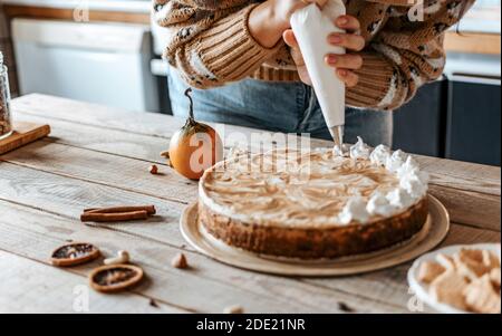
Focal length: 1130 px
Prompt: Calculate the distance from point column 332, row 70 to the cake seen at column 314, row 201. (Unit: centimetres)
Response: 17.8 cm

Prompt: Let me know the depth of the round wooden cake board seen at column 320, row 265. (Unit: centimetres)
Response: 117.0 cm

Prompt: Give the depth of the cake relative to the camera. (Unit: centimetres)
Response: 121.4 cm

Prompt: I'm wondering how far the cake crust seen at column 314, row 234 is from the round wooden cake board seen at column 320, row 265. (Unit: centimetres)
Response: 3.5 cm

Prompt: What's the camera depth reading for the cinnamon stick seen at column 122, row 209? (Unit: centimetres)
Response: 132.1 cm

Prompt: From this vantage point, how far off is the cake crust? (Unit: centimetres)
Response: 115.7 cm

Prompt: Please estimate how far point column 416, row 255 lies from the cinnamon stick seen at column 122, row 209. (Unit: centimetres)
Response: 35.6 cm

